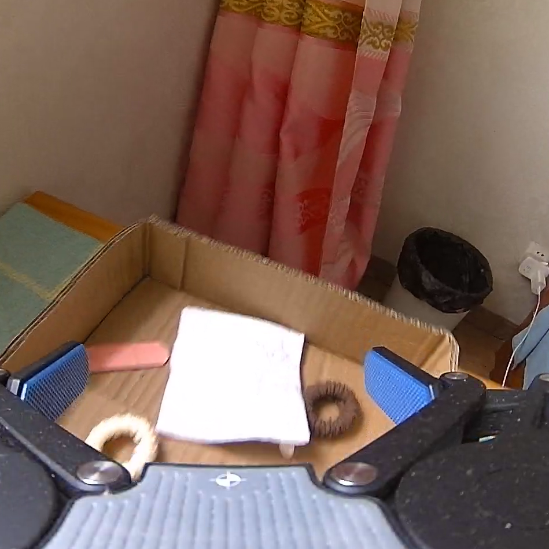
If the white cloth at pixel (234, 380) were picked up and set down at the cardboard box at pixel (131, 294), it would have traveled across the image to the left.
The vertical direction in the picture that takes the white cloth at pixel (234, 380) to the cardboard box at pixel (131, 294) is up.
